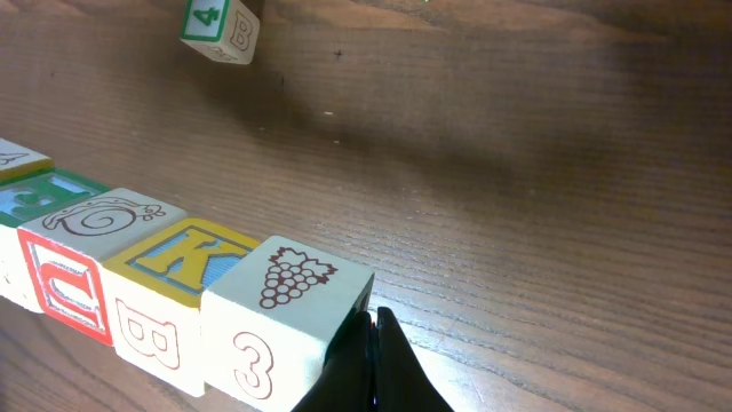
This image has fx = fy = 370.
### does the spot at pixel (388, 140) sit further than 10 centimetres away from the lens
Yes

### Could you estimate how much farther the spot at pixel (308, 183) is from the camera than the cream grape-picture cube at pixel (292, 286) (cm)?
12.5

### Estimate the distance between the camera and the spot at pixel (451, 342). (Unit: cm)
18.6

